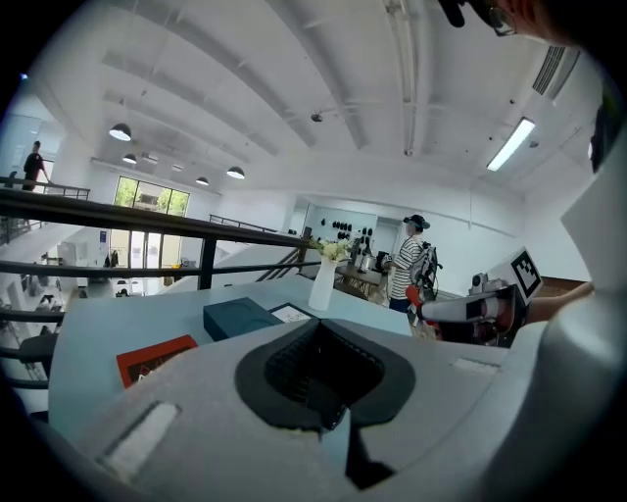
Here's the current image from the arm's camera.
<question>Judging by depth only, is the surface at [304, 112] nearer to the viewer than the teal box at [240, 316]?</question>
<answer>Nope</answer>
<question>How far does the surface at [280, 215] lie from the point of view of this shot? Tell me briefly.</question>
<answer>About 4.54 m.</answer>
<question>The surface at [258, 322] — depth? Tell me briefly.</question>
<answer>Depth: 0.34 m.</answer>
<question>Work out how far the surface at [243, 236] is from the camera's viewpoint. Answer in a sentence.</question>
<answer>Its depth is about 0.75 m.</answer>
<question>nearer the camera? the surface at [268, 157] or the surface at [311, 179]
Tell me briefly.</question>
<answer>The surface at [311, 179], I think.</answer>
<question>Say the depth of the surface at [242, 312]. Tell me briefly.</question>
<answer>Approximately 0.36 m.</answer>
